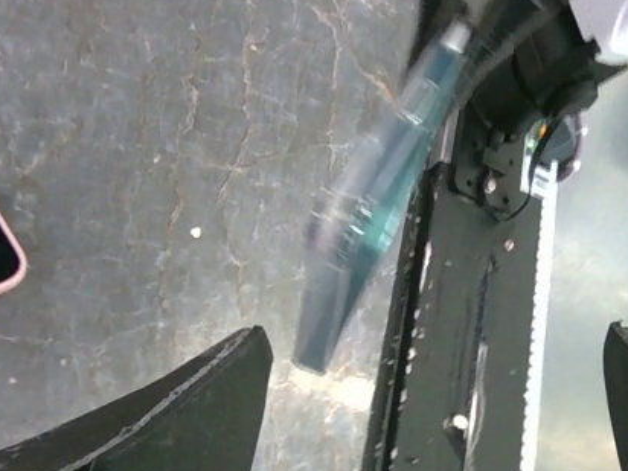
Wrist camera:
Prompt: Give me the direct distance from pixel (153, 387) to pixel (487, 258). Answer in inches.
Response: Best guess: 18.4 in.

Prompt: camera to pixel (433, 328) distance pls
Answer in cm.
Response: The camera is 50.9 cm from pixel (433, 328).

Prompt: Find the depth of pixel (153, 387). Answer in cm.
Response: It's 11.2 cm away.

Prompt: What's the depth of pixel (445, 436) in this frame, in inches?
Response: It's roughly 19.0 in from the lens.

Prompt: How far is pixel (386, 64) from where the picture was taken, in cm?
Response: Depth: 57.3 cm.

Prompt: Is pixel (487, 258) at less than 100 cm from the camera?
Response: yes

